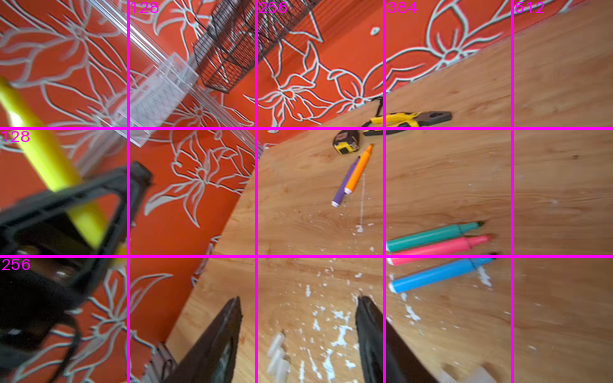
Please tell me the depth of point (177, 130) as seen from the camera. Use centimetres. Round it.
Roughly 78 cm.
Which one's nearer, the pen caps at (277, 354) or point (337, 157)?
The pen caps at (277, 354).
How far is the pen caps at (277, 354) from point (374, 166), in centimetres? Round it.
Roughly 37 cm.
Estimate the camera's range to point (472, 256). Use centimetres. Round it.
Roughly 25 cm.
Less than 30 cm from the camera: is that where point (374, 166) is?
No.
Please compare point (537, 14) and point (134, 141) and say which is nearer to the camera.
Point (537, 14).
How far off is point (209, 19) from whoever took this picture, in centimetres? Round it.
Roughly 59 cm.
